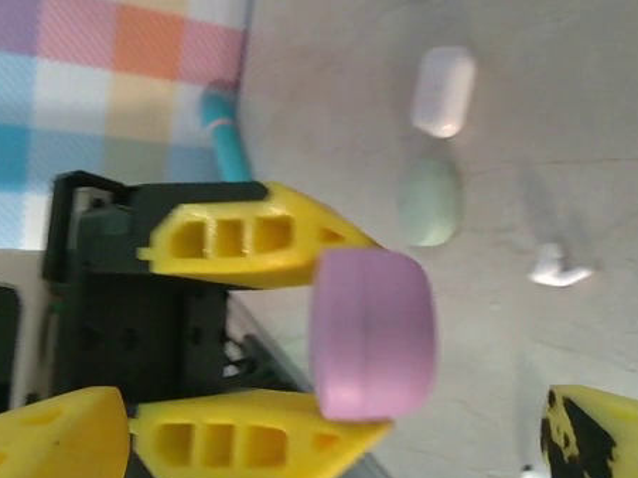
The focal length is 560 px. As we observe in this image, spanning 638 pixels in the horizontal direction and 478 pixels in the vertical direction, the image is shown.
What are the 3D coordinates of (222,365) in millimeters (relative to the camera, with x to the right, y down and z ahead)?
(-34, 45, 203)

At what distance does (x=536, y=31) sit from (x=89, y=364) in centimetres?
29.0

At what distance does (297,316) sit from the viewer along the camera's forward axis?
22.49 inches

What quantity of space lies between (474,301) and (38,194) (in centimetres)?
60.2

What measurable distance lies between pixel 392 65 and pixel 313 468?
36.3cm

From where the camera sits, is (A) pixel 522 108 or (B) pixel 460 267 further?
(B) pixel 460 267

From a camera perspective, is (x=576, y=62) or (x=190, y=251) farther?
(x=576, y=62)

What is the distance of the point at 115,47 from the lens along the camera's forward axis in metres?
0.714

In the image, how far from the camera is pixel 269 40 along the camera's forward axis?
0.668 meters

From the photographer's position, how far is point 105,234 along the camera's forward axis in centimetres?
16.1

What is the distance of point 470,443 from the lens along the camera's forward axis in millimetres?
354

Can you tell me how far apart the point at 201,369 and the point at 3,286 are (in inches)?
3.14

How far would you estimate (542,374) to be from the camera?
30.7 cm

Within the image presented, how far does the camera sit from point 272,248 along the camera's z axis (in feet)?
0.506

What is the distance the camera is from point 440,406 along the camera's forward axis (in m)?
0.379

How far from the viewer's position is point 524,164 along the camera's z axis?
321 millimetres

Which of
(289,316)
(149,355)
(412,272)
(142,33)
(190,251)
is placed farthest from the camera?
(142,33)

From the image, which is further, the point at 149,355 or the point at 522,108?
the point at 522,108

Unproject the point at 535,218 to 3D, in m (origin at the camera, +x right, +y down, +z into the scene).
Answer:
(0.123, -0.012, 0.313)

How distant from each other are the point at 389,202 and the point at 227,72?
453 mm

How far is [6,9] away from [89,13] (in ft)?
0.307

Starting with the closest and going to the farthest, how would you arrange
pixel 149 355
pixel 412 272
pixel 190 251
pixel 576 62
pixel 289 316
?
pixel 412 272, pixel 190 251, pixel 149 355, pixel 576 62, pixel 289 316

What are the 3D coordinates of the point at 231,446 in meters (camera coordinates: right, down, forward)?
(-0.022, 0.053, 0.145)
